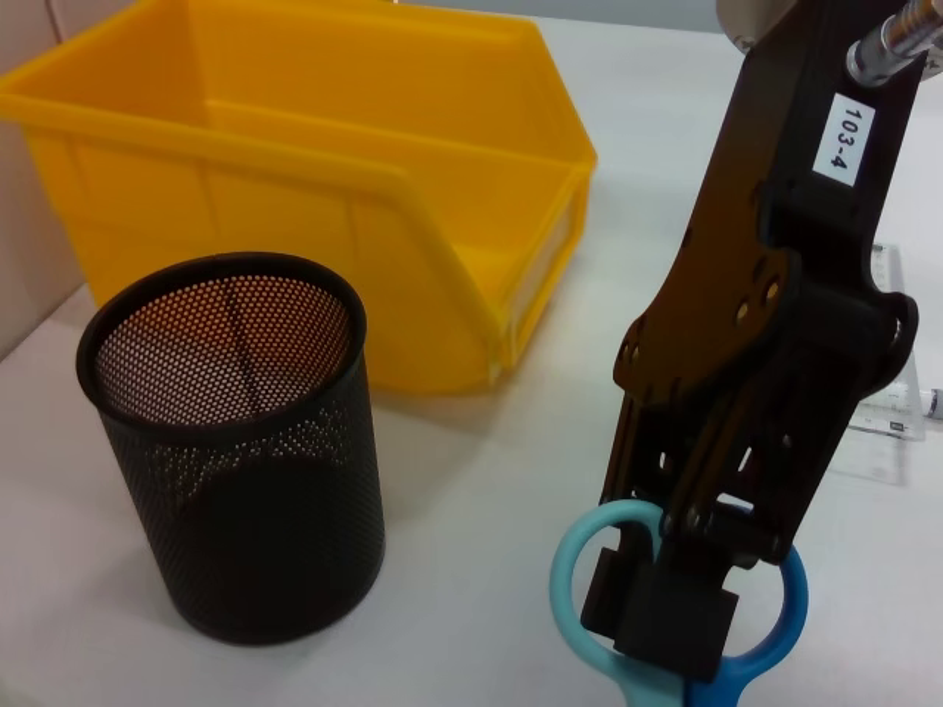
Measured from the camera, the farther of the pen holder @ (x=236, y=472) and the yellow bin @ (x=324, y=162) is the yellow bin.
